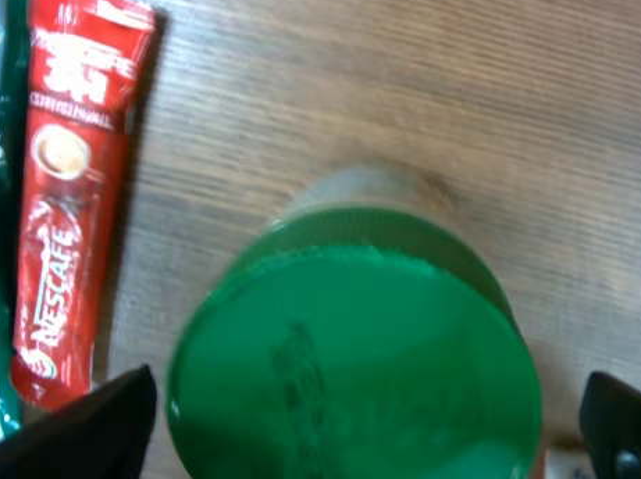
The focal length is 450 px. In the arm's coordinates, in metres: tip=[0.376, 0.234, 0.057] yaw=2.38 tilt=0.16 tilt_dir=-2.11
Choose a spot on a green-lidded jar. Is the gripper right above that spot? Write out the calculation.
Green-lidded jar: pixel (352, 375)
Spot straight below the gripper: (367, 393)
Offset right in the picture ≈ -0.002 m
Offset up in the picture ≈ 0.016 m
Picture right, in the arm's axes = (cos(yaw), sin(yaw)) = (cos(2.38), sin(2.38)) = (-0.724, 0.690)
Picture up, in the arm's axes = (-sin(yaw), cos(yaw)) = (-0.690, -0.724)
Move = offset right × picture right + offset up × picture up = -0.002 × (-0.724, 0.690) + 0.016 × (-0.690, -0.724) = (-0.010, -0.013) m
New position = tip + move = (0.376, 0.234) + (-0.010, -0.013) = (0.366, 0.221) m
Distance to move = √((-0.010)² + (-0.013)²) = 0.016 m
Lined up (within 0.02 m)? 0.016 < 0.02, so yes
